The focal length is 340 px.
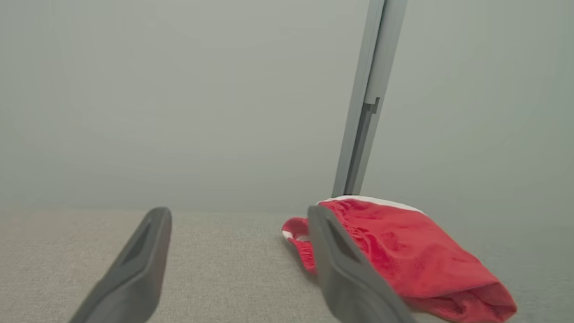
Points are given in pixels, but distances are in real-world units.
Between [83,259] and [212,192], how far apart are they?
0.41 meters

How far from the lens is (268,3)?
64.6 cm

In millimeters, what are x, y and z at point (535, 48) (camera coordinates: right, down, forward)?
(505, -229, 772)

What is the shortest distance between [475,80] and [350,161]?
0.30 metres

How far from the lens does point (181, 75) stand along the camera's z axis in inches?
25.44

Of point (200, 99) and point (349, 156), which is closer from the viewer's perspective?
point (200, 99)

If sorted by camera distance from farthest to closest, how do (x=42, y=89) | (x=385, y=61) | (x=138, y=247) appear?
1. (x=385, y=61)
2. (x=42, y=89)
3. (x=138, y=247)

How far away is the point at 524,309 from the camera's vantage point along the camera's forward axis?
0.33 metres

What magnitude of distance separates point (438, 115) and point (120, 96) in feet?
2.14

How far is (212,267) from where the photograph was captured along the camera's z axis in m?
0.33

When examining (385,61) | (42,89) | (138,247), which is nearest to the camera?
(138,247)

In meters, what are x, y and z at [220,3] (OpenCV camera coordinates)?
(-0.120, -0.281, 0.628)

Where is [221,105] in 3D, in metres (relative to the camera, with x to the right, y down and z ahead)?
(-0.129, -0.109, 0.678)

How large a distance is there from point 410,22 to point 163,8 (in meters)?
0.47

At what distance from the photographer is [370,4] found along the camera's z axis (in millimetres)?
688

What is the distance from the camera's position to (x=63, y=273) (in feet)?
0.96

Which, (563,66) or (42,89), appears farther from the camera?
(563,66)

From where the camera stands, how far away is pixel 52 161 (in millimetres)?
635

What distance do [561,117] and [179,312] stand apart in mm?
922

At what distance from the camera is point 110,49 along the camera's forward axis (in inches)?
23.79

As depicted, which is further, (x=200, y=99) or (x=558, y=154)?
(x=558, y=154)

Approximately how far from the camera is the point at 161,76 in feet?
2.09

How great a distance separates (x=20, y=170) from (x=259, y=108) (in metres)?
0.49
